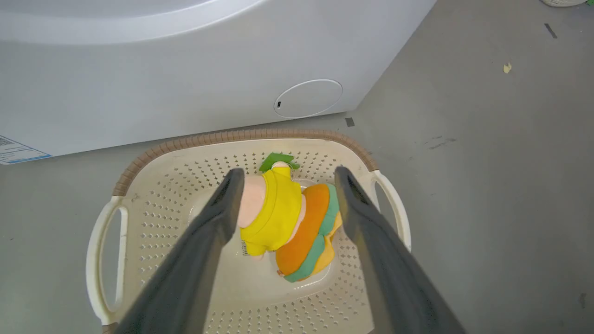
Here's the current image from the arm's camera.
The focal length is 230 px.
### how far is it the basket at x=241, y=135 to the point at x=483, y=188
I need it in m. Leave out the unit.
0.508

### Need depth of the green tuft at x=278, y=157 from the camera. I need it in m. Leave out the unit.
0.328

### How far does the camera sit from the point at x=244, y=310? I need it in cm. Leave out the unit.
32.3

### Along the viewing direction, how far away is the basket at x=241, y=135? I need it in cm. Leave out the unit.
26.5

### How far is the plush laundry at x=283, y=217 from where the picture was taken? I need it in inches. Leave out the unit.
11.7

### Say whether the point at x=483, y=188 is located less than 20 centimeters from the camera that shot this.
nope

